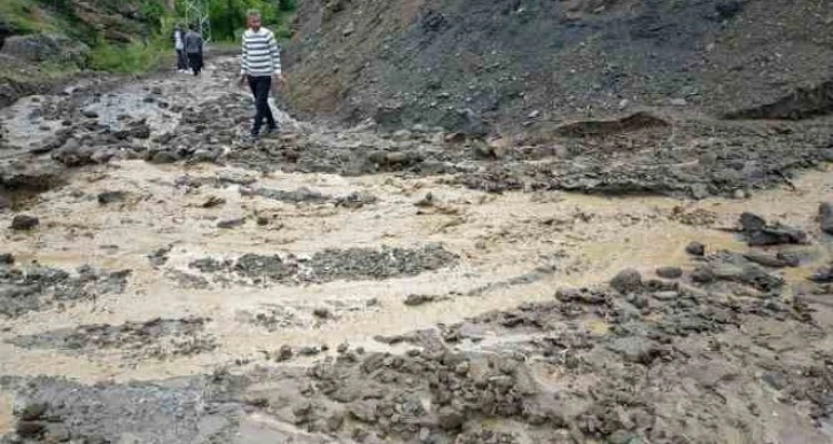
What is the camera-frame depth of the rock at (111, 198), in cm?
870.3
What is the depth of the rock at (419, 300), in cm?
625.4
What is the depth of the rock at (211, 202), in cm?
853.1
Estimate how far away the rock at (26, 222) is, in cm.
786.3
